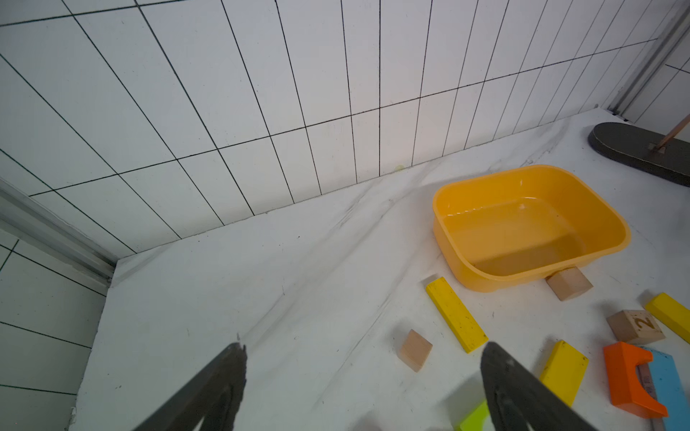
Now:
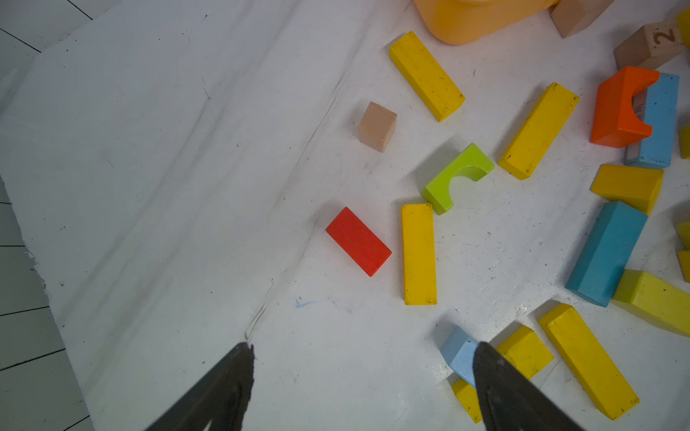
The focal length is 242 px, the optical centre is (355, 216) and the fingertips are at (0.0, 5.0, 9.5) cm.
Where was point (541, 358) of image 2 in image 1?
out of view
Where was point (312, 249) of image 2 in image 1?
out of view
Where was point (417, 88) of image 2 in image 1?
[448, 321]
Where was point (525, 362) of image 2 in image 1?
out of view
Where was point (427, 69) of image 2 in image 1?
[455, 308]
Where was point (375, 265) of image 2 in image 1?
out of view
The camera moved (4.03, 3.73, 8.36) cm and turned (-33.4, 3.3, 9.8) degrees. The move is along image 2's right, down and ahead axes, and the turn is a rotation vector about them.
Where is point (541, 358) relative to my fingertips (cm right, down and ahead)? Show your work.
Match in image 1: out of view, so can't triangulate
Estimated depth ≈ 21.7 cm
Right of the camera ≈ 16.6 cm
Down from the camera ≈ 12.0 cm
From the fingertips = (right, down, depth) - fingertips = (16.6, 12.0, 21.7) - (0.0, 5.0, 9.5) = (16.6, 7.0, 12.2) cm
Between the fingers? no
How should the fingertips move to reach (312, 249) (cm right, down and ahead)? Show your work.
Match in image 1: out of view, so can't triangulate
Estimated depth ≈ 25.3 cm
Right of the camera ≈ -4.5 cm
Down from the camera ≈ 3.2 cm
From the fingertips = (right, down, depth) - fingertips = (-4.5, 3.2, 25.3) - (0.0, 5.0, 9.5) = (-4.5, -1.8, 15.8) cm
Between the fingers? no
